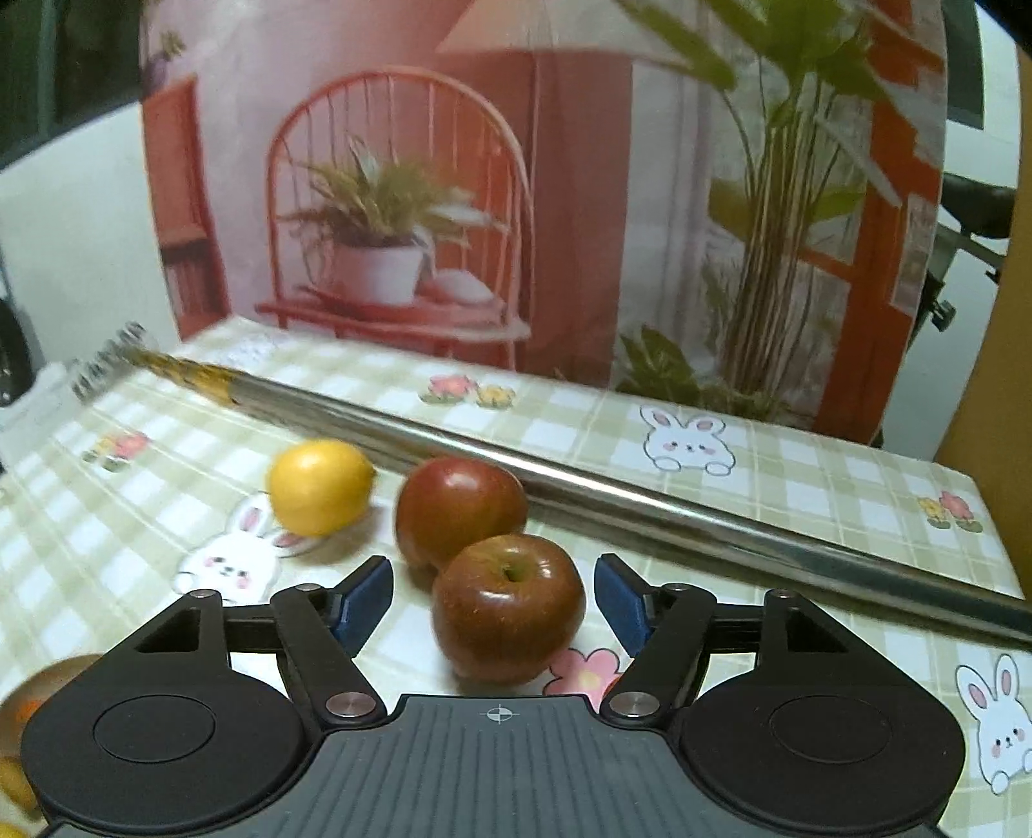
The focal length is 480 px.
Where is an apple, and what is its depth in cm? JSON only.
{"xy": [507, 609], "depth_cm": 17.4}
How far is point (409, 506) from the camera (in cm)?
23.3
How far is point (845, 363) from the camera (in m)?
0.471
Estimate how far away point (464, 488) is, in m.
0.225
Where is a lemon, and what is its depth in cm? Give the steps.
Location: (320, 481)
Endpoints: (300, 444), (342, 527)
Size in pixels = sqrt((342 - 300)**2 + (527 - 444)**2) = 93 px
True size ~ 5.2 cm
Distance = focal length * true size / size in pixels = 480 * 5.2 / 93 = 26.8 cm
